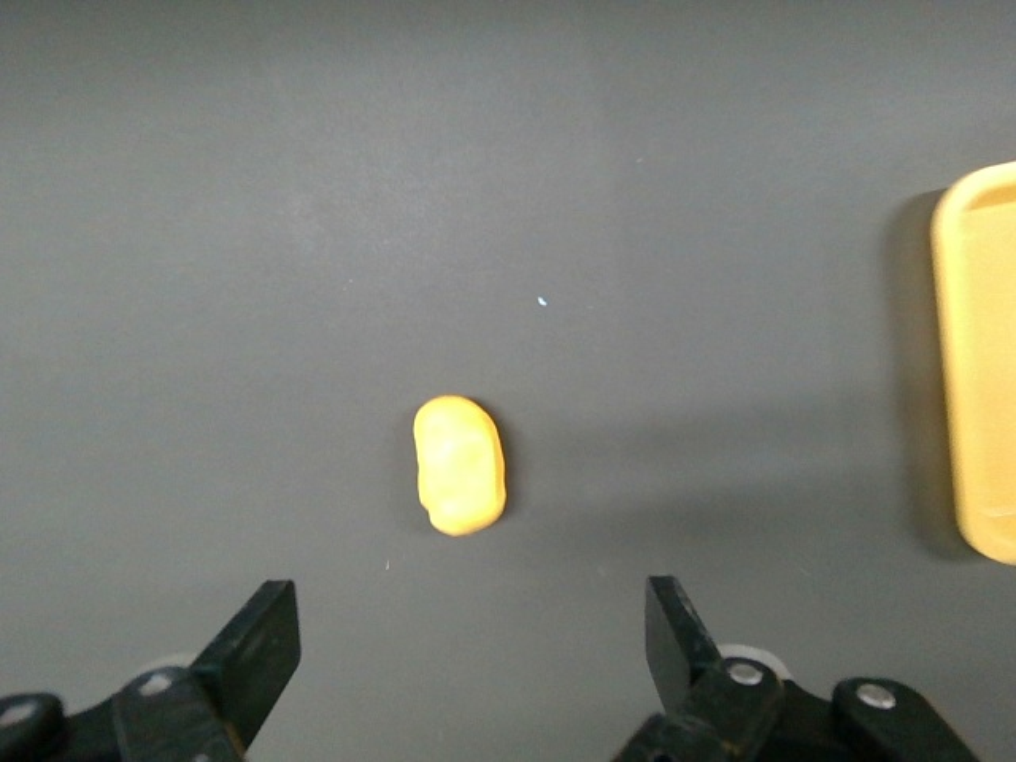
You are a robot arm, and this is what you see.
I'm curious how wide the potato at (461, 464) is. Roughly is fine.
In reality, the potato at (461, 464) is 6 centimetres wide.
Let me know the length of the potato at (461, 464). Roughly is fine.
The length of the potato at (461, 464) is about 9 centimetres.
